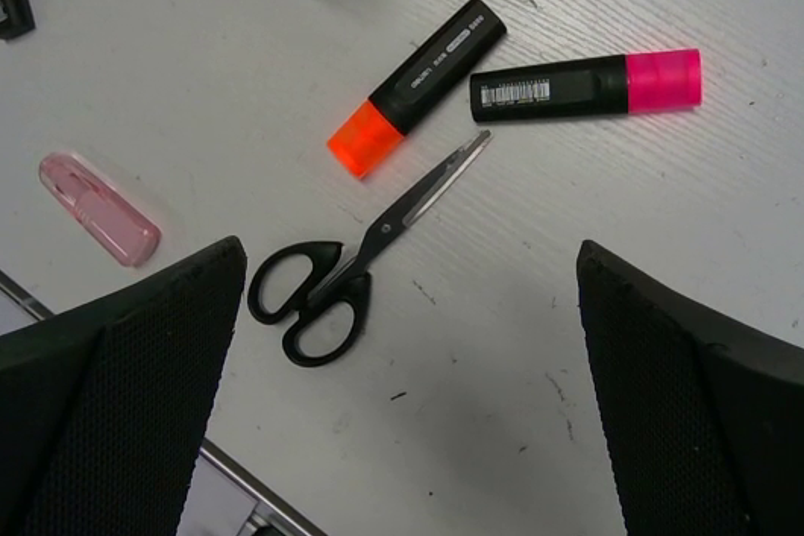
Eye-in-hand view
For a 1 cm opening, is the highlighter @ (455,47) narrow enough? no
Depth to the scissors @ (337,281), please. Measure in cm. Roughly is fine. about 31 cm
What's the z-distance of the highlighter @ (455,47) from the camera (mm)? about 287 mm
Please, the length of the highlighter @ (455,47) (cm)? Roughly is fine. about 10 cm
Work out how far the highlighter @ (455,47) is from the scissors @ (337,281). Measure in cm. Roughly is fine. about 13 cm
